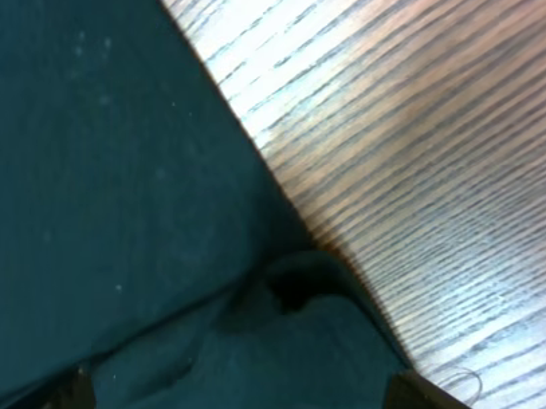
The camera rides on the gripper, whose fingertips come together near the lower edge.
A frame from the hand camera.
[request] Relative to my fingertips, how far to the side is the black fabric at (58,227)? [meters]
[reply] Maybe 0.090 m to the left.
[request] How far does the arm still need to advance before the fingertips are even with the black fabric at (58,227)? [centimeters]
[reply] 12.5 cm more.
